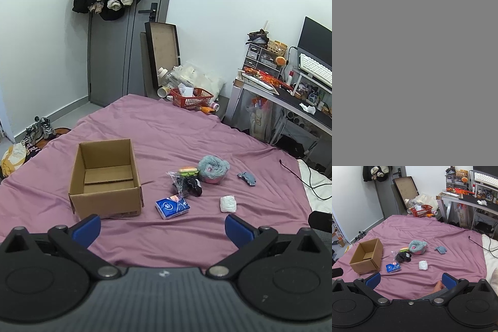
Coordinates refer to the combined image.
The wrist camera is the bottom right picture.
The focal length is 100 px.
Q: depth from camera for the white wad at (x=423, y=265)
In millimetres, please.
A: 450 millimetres
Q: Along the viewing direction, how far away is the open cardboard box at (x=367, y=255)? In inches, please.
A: 23.1 inches
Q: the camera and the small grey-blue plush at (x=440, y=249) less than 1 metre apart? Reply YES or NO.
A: YES
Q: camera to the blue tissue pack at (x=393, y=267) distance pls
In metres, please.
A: 0.462 metres
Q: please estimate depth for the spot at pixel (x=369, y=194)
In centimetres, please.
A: 142.5 centimetres
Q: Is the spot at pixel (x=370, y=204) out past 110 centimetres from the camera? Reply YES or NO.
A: YES
